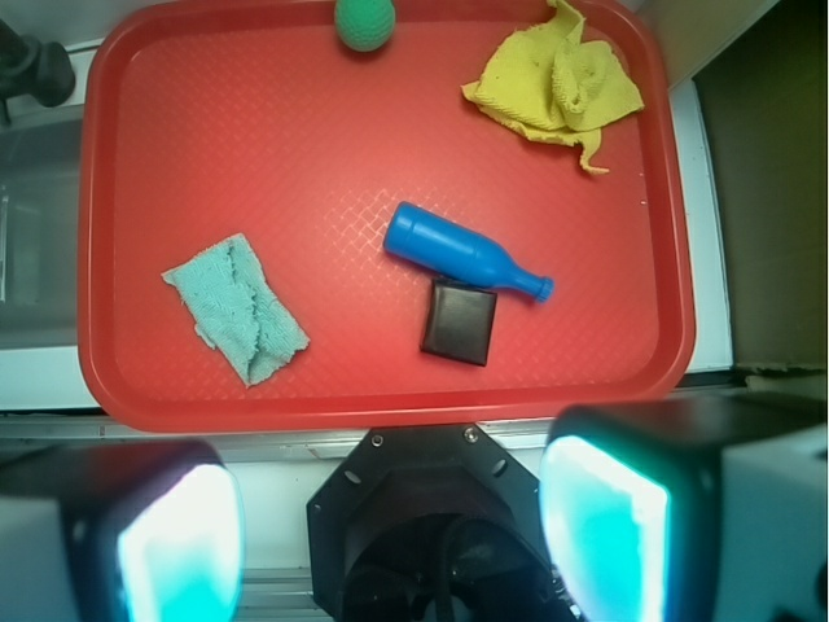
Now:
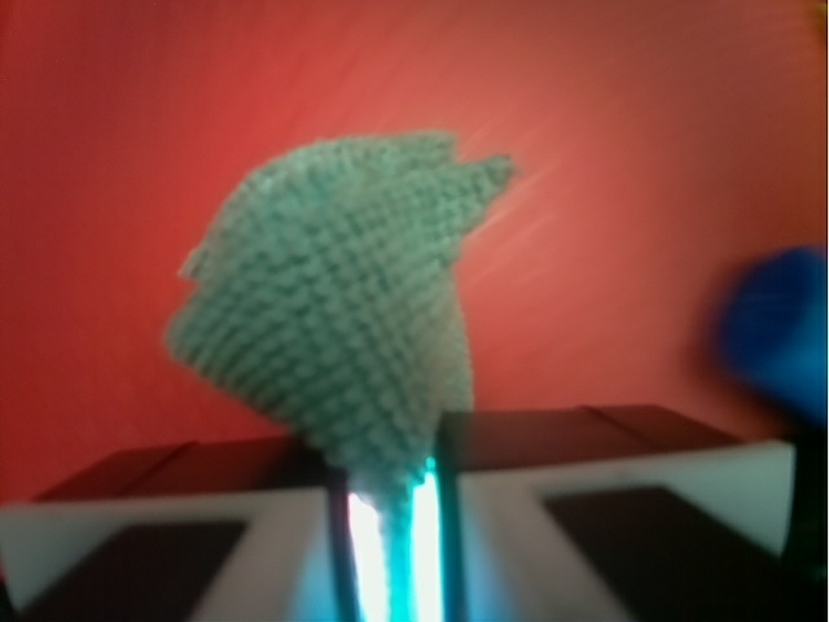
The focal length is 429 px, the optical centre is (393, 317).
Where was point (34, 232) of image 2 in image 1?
[151, 200]
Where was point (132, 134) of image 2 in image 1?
[195, 163]
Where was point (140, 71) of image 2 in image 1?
[198, 140]
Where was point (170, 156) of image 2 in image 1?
[209, 172]
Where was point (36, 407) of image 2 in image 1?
[147, 270]
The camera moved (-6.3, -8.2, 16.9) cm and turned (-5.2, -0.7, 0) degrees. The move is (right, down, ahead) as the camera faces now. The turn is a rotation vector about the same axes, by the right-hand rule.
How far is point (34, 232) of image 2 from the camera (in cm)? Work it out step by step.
Same point in image 1: (151, 200)
Lens distortion: too large to triangulate
Depth ≈ 10.9 cm
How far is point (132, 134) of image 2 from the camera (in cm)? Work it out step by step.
Same point in image 1: (195, 163)
Lens distortion: too large to triangulate
Depth ≈ 10.7 cm
